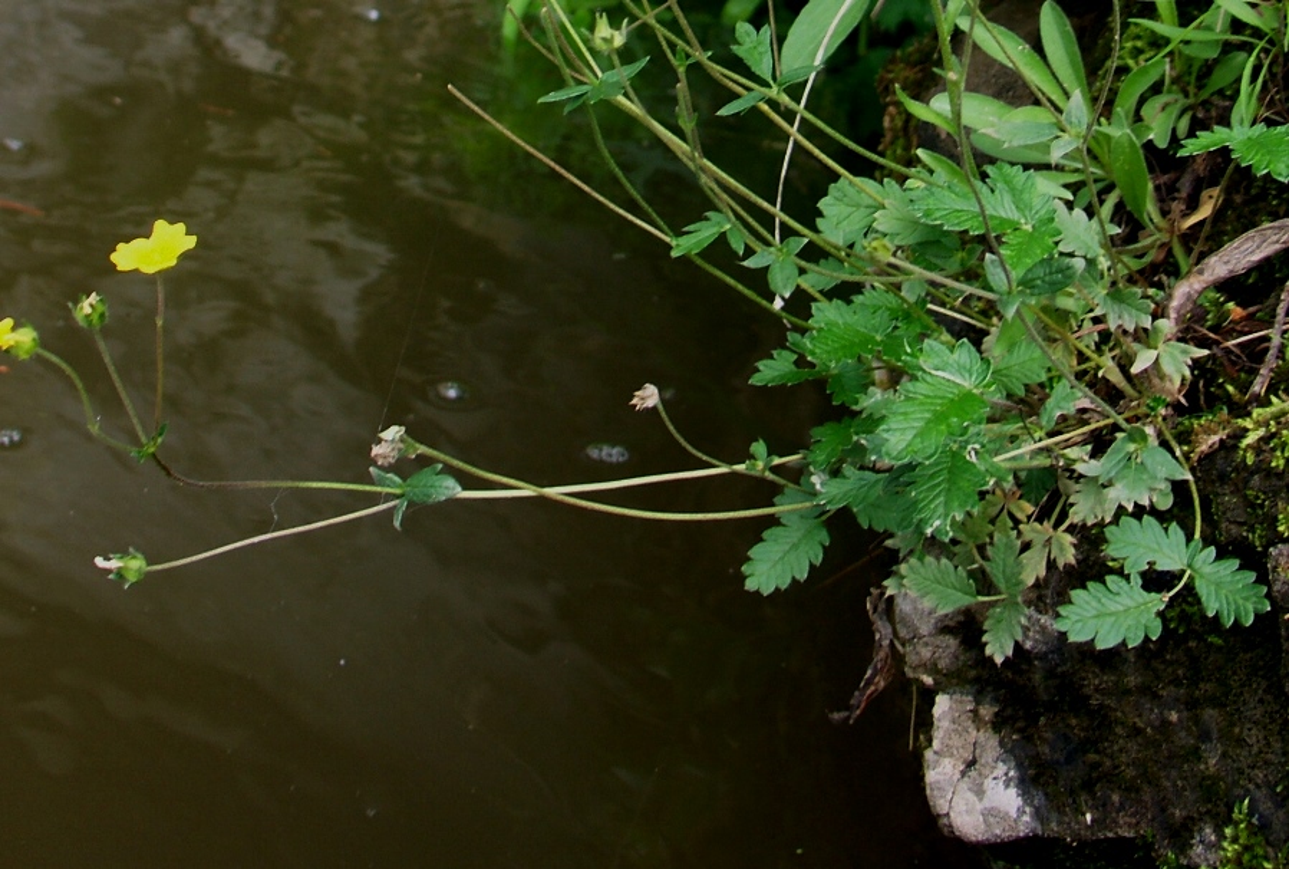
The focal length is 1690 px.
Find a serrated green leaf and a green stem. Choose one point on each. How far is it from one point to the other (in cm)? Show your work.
Serrated green leaf: at (927, 417), depth ≈ 43.4 cm
Green stem: at (584, 503), depth ≈ 50.8 cm
Gap in the image plane ≈ 9.4 cm
Depth gap = 50.8 − 43.4 = 7.4 cm
Total distance = √(gap in the image plane² + depth gap²) = √(9.4² + 7.4²) = 12.0 cm
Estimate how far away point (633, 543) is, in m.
0.670
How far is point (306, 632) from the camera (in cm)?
61.6
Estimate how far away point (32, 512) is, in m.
0.635
